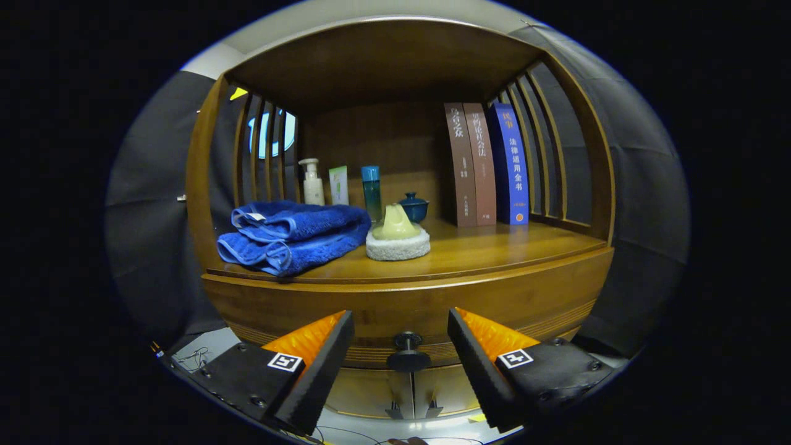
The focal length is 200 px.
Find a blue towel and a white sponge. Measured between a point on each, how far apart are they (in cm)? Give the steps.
Blue towel: at (292, 237), depth ≈ 19.2 cm
White sponge: at (410, 248), depth ≈ 21.4 cm
Gap in the image plane ≈ 12.5 cm
Depth gap = 21.4 - 19.2 = 2.2 cm
Distance = √(gap in the image plane² + depth gap²) = √(12.5² + 2.2²) = 12.7 cm
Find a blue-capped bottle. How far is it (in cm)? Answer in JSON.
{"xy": [372, 192], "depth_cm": 41.6}
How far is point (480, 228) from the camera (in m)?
0.33
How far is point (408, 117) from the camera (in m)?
0.46
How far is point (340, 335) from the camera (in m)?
0.10
